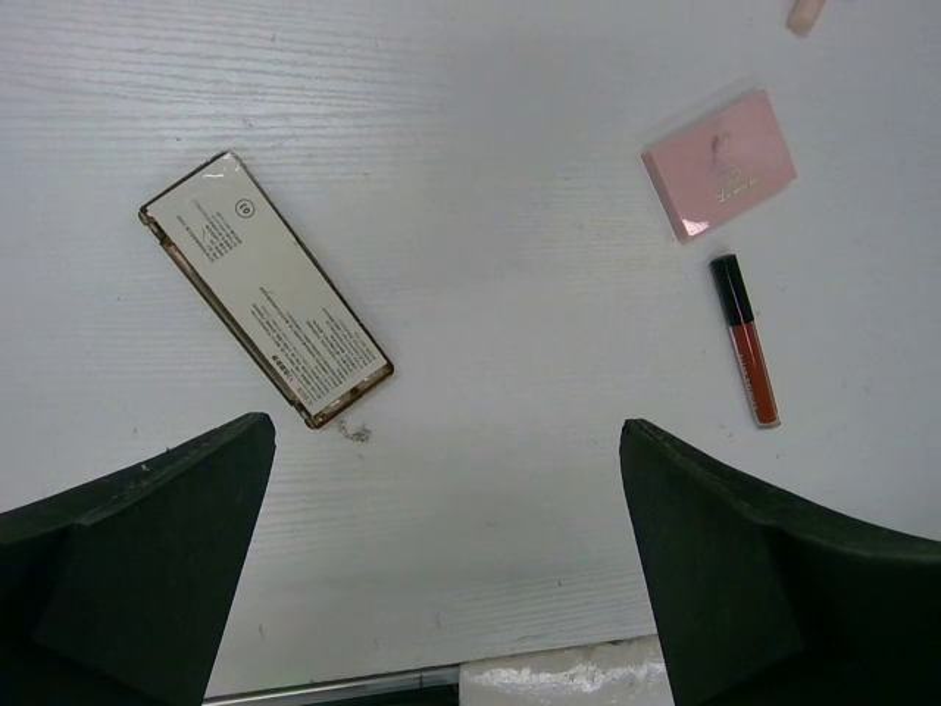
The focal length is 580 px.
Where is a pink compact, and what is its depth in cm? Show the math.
Pixel: (727, 162)
Edges: (698, 122), (746, 210)
Size in pixels = sqrt((746 - 698)^2 + (210 - 122)^2) = 100 px
Actual size: about 5.4 cm
Distance = focal length * actual size / size in pixels = 580 * 5.4 / 100 = 31.3 cm
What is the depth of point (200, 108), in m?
0.26
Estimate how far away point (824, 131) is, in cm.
31.9
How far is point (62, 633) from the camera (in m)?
0.07
